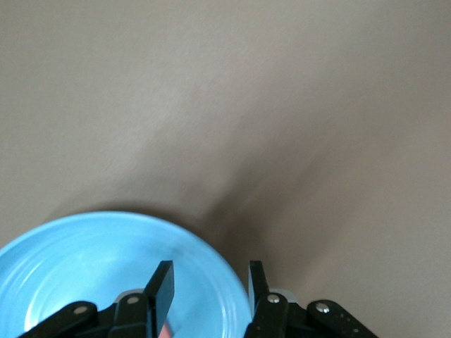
Euclidean distance to the blue plate @ x=93, y=256 from fingertips: 0.09 m
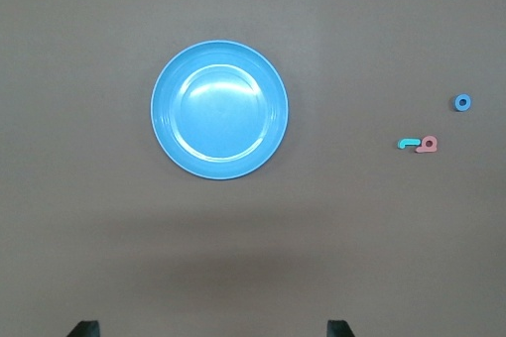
Euclidean distance to the blue plate @ x=219, y=112 from fingertips: 0.44 m
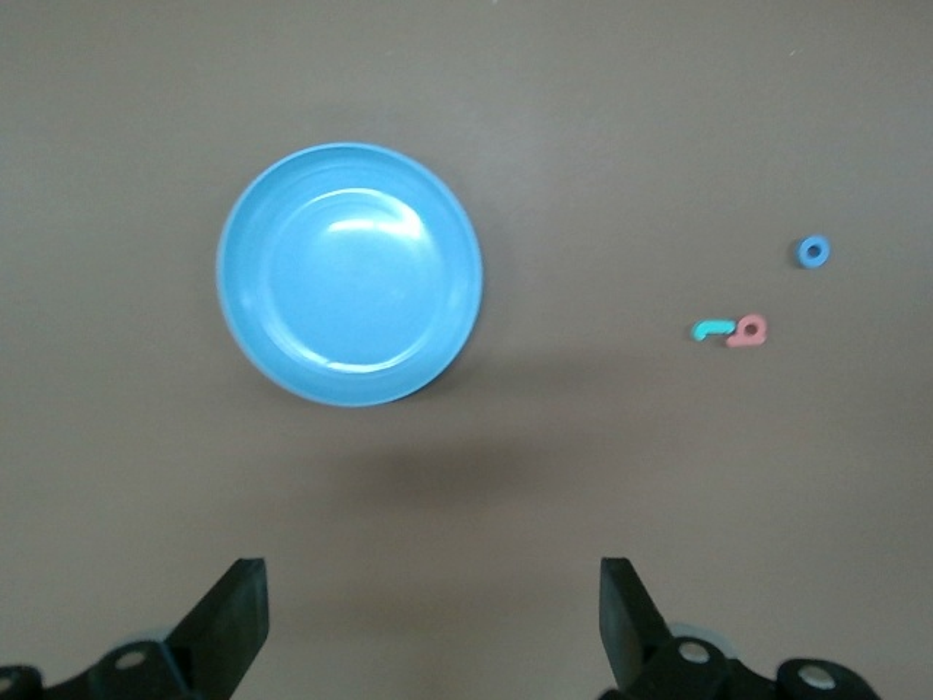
Euclidean distance to the blue plate @ x=352, y=266 from fingertips: 0.32 m
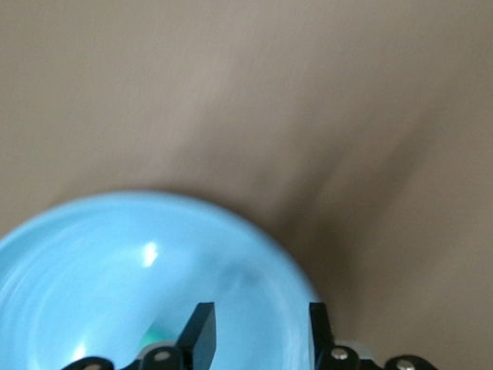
Euclidean distance to the blue plate @ x=105, y=276 from fingertips: 0.10 m
